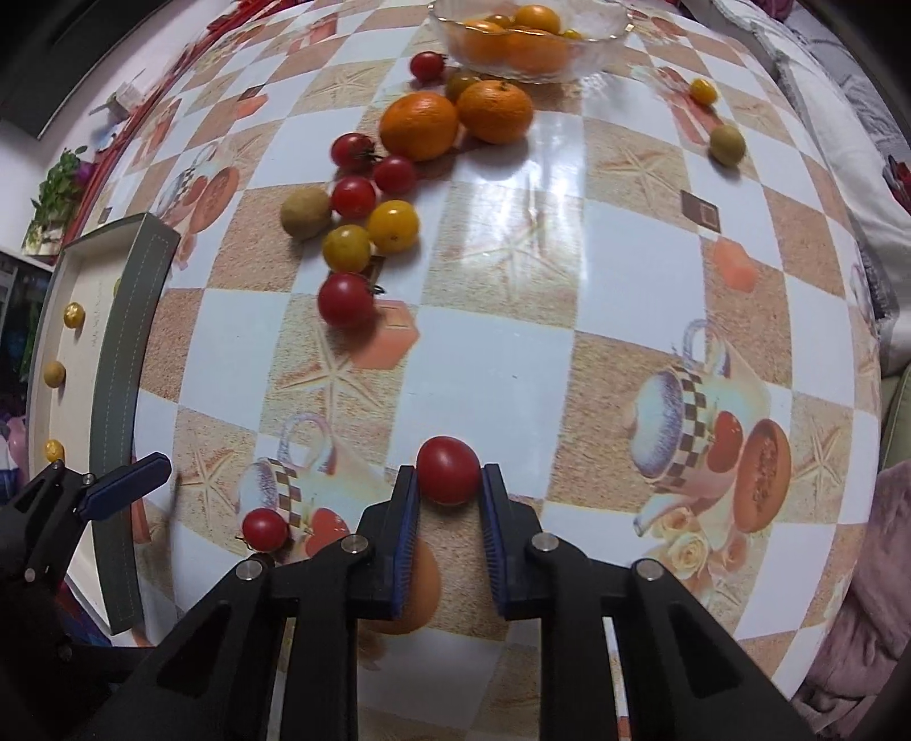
Prompt: Working up from the photo's lower edge, would the red cherry tomato near (447, 467) be met later than the small yellow tomato near (393, 224)?
Response: No.

Prompt: If this photo were printed mirror-reversed across a two-page spread, which page would the yellow-green fruit near (305, 209) be on, right or left?
Response: Right.

Prompt: To shift the view from the yellow-green fruit near (305, 209) toward the red cherry tomato near (447, 467), should the camera pan right or left?
Response: Right.

